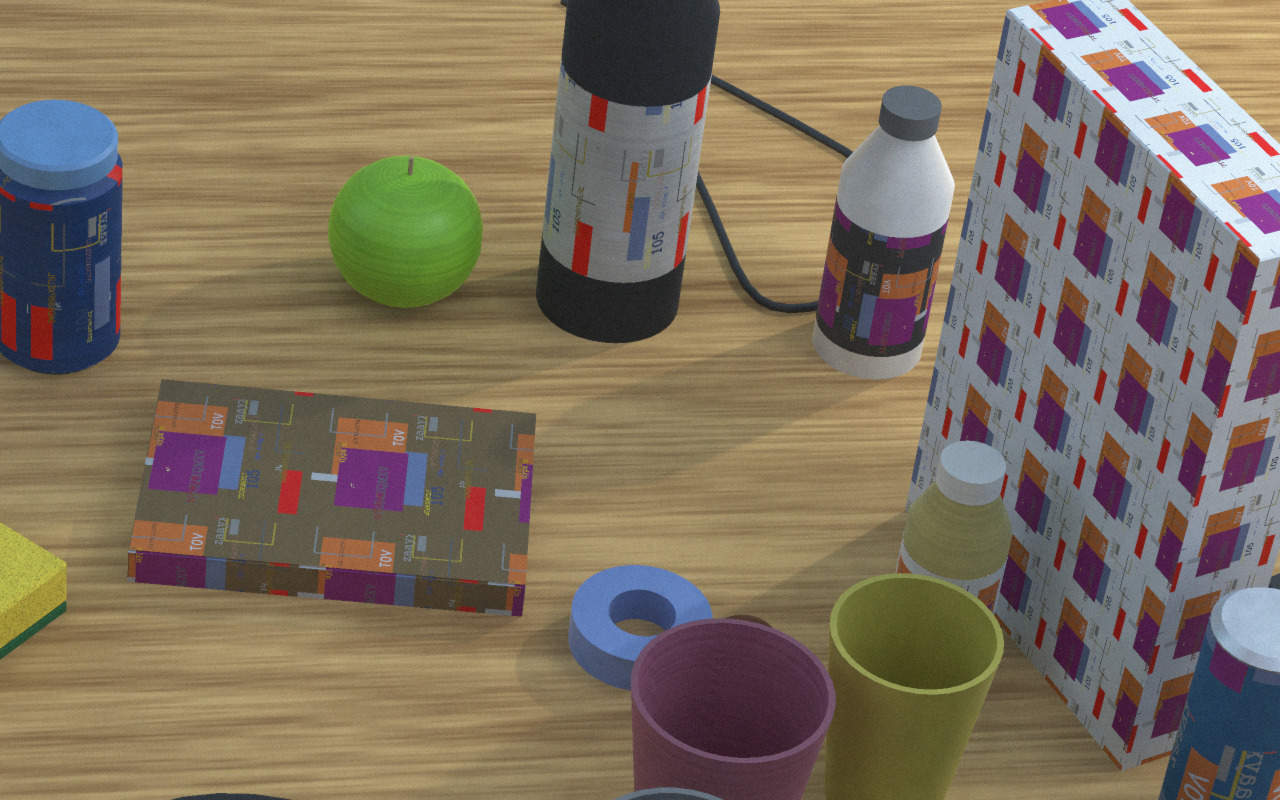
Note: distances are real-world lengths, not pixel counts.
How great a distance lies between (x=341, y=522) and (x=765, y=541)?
0.210 m

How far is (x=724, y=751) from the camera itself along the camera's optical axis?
1560mm

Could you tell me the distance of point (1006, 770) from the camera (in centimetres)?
161.9

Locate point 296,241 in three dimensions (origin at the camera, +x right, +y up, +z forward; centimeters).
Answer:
(-18.3, 8.4, 187.1)

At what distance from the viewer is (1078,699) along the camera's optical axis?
5.395 ft

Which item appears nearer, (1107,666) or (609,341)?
(1107,666)

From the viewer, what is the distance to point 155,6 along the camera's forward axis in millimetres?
2029

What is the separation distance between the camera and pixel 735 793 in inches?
58.01

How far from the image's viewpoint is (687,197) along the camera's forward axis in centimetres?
179.6

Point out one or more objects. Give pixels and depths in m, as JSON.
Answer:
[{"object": "box", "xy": [1116, 358], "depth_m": 1.550}, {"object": "bottle", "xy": [886, 242], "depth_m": 1.776}]

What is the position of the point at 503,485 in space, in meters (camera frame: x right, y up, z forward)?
(-0.066, -0.041, 1.706)

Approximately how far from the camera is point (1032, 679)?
5.472ft

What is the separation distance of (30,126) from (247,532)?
0.228 m

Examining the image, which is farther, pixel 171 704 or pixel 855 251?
pixel 855 251

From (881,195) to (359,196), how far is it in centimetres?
26.7

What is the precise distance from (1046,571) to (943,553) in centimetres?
7.0

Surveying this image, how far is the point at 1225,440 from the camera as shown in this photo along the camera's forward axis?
1.503 meters

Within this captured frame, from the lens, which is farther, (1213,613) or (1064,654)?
(1064,654)
